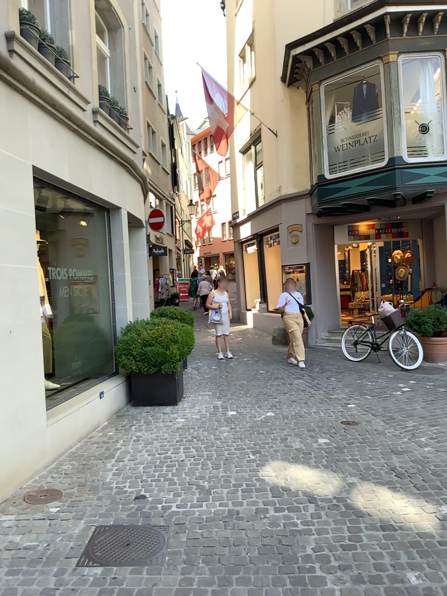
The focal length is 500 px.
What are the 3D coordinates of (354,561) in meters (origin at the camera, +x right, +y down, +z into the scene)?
(0.74, 1.51, 2.83)

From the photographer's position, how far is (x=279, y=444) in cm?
480

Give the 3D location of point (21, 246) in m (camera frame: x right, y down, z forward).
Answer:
(-1.69, -0.41, 4.12)

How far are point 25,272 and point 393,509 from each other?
3354mm

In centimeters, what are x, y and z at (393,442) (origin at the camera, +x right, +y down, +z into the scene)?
(162, 140, 477)

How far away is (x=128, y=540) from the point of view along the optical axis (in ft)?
10.3

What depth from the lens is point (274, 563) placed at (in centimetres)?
282

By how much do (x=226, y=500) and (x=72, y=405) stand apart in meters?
2.01

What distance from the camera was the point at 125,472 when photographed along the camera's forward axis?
4.22m

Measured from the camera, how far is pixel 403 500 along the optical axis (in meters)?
3.56

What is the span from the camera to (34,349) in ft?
13.8

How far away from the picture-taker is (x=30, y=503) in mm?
3695

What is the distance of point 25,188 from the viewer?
166 inches

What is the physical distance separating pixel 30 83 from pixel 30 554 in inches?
144

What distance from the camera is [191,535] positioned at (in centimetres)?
317

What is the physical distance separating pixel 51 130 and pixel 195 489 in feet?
11.7
